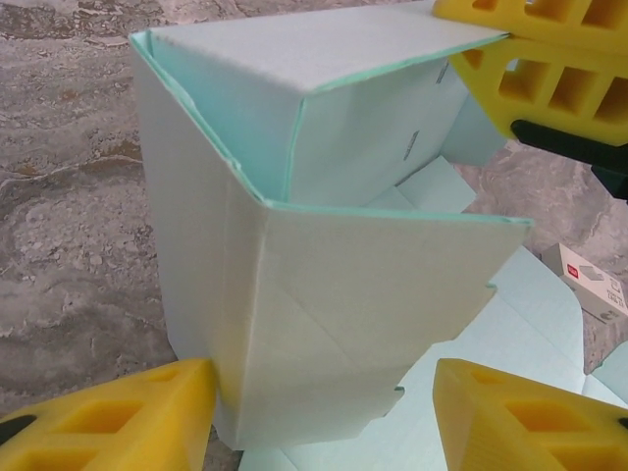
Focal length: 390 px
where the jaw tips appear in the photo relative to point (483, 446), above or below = above
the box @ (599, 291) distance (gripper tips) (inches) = 9.3
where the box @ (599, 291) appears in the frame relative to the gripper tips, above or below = above
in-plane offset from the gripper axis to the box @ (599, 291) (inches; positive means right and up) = (7.0, -2.6)
